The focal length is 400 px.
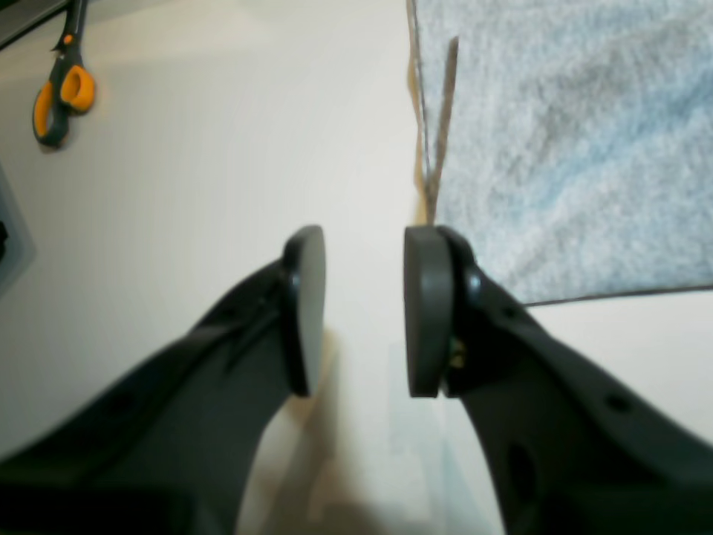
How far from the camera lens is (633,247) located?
150 millimetres

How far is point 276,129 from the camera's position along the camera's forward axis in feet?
0.86

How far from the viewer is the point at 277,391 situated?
0.320ft

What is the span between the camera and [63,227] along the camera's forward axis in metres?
0.34

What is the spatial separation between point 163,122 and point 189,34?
0.08m

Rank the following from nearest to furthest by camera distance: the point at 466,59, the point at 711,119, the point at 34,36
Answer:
the point at 711,119 → the point at 466,59 → the point at 34,36

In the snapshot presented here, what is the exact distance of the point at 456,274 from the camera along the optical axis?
0.09 metres

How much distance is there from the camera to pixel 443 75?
21.2cm

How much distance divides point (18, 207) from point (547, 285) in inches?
17.38

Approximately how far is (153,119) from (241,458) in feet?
1.03

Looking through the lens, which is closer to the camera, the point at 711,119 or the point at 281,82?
the point at 711,119

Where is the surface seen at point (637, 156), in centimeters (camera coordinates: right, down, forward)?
(11.4, -4.5, 15.8)

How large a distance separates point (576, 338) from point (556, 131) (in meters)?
0.09

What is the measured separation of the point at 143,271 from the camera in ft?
0.92

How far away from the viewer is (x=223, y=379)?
7.3 cm

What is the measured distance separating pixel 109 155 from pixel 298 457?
284 mm

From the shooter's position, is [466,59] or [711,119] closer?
[711,119]

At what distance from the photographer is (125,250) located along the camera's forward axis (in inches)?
11.59

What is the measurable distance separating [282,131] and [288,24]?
87 mm

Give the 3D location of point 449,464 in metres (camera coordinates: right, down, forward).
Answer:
(0.039, 0.083, 0.167)

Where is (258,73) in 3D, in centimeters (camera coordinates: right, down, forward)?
(-6.8, -13.5, 28.4)

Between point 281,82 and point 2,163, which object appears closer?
point 281,82

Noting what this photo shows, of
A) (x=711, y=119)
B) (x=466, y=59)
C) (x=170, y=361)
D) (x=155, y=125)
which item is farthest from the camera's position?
(x=155, y=125)
